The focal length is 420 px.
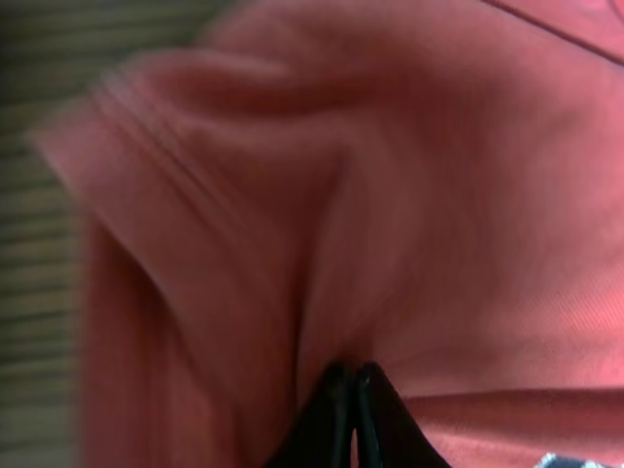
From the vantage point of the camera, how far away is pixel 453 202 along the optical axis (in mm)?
104

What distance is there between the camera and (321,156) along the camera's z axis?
0.336 feet

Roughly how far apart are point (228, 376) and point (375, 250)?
1.80 inches

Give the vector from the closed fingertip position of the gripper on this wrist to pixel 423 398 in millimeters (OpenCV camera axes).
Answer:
(20, 7, 8)

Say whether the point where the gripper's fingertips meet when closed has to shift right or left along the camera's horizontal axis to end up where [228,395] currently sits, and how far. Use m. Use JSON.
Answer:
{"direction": "left", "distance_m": 0.028}

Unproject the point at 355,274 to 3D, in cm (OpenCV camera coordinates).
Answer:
(1.1, 1.0, 10.3)

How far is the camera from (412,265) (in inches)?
4.06

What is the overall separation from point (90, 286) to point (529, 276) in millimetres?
105

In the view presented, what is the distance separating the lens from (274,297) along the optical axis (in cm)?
10.3

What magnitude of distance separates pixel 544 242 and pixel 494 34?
0.175 ft

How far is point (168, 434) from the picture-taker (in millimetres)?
101

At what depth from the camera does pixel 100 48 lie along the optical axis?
0.10 metres

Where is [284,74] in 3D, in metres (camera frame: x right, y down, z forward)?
(-0.006, -0.037, 0.099)

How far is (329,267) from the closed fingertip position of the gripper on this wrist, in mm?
27

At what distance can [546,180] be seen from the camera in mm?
102

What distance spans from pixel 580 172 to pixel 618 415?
0.06 m

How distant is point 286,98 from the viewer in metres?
0.10

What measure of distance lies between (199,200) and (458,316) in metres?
0.07

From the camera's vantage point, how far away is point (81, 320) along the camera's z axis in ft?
0.33

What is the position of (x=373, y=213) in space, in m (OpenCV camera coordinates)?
(0.015, -0.005, 0.103)

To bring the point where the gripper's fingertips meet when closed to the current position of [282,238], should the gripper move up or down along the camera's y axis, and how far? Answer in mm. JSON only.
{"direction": "up", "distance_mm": 33}
